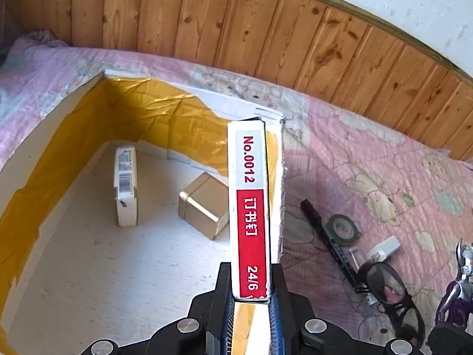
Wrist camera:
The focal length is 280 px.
**Would cropping away the left half of this picture keep the small white carton at pixel (125,186) in view?**
no

**Is the small white carton at pixel (125,186) lost if only the left half of the frame is kept?**
no

